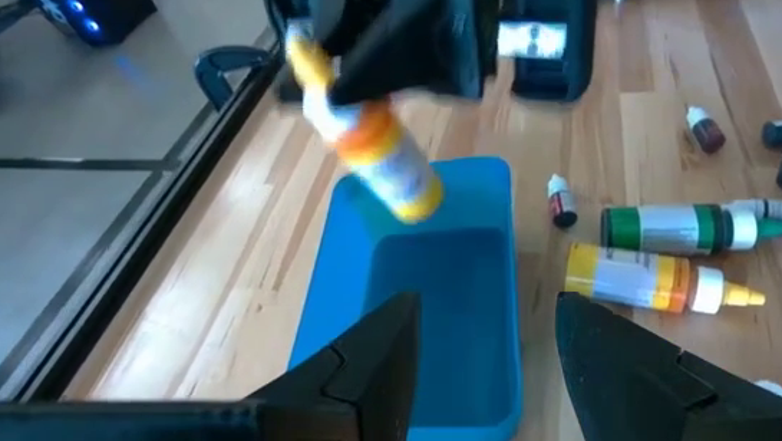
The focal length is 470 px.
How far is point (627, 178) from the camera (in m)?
0.379
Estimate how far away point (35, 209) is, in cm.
196.2
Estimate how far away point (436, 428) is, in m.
0.220
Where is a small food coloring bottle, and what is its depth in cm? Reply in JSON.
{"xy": [708, 135], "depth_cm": 37.3}
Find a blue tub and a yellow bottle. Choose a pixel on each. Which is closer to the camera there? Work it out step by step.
Blue tub: at (444, 257), depth ≈ 35.8 cm
Yellow bottle: at (655, 280), depth ≈ 28.4 cm
Compare the depths: 28.4 < 35.8
Answer: yellow bottle
